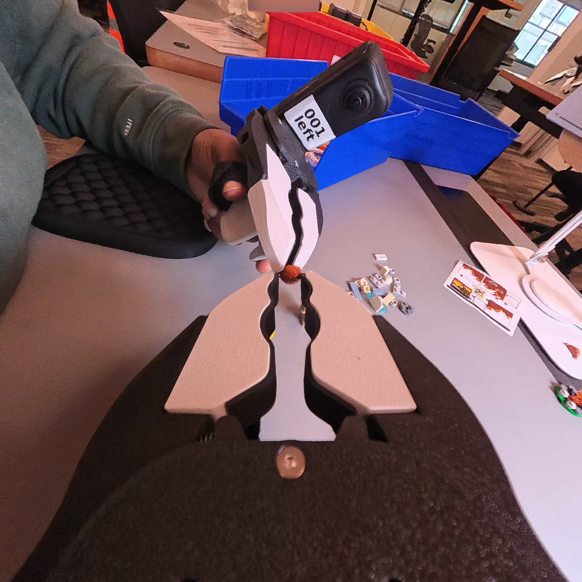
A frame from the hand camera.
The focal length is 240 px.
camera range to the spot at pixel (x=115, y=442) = 5.6 cm.
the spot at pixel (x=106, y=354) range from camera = 18.3 cm.
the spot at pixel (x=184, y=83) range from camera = 50.5 cm.
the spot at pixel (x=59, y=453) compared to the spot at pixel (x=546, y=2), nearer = The spot at pixel (x=59, y=453).
